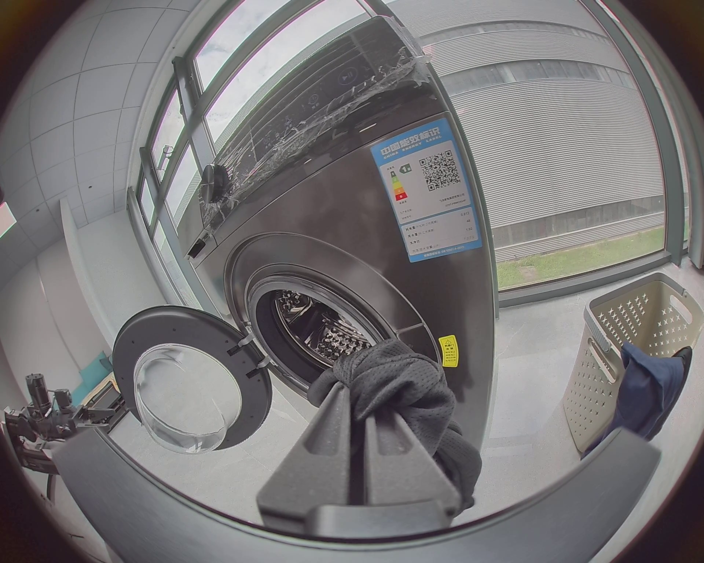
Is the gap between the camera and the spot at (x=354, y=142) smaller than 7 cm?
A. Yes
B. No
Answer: B
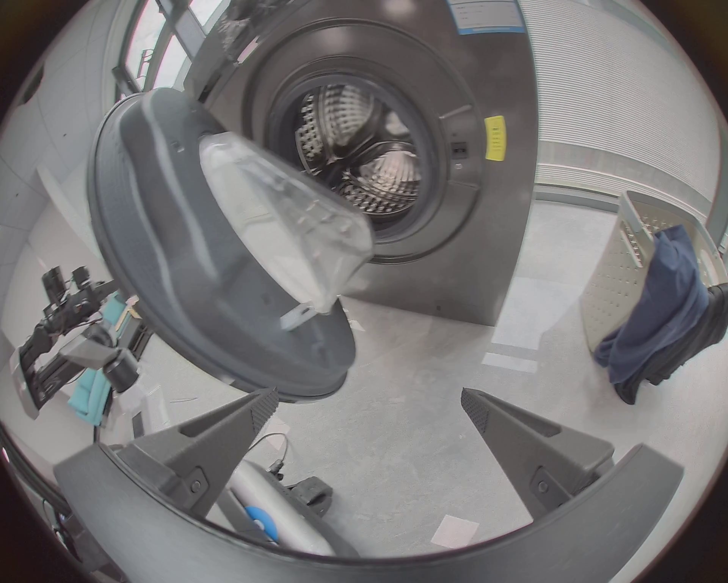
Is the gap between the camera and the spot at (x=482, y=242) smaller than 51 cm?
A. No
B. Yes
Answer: B
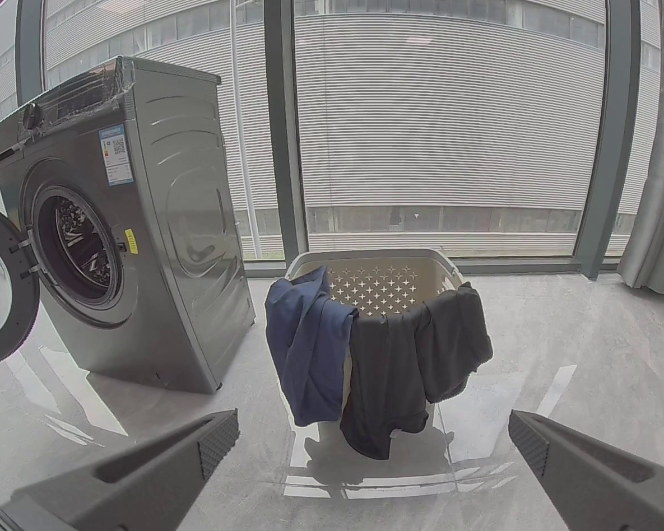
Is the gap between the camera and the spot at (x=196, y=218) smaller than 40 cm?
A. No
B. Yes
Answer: A
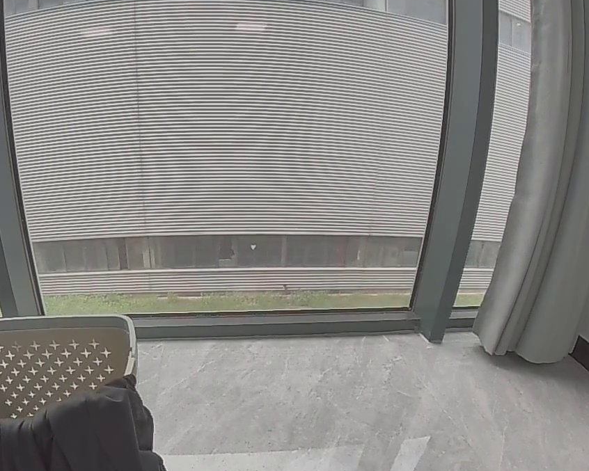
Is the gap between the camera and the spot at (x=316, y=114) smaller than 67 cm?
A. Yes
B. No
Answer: B
